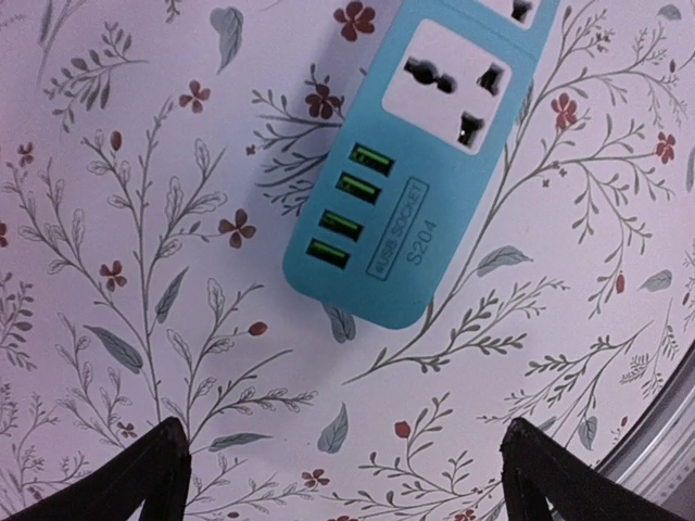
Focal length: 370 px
Input: which is deeper point (99, 119) or point (558, 393)
Output: point (558, 393)
Input: what depth is point (73, 16) at
Use cm. A rough figure will do. Leave out the unit.
Output: 11
Input: If I'm looking through this camera, how far away is point (349, 386), in cm? A rough figure will do. Leave out the unit.
Output: 16
Input: Estimate the camera's range to point (205, 399). Use cm. A rough figure will do. Leave out the unit.
Output: 16
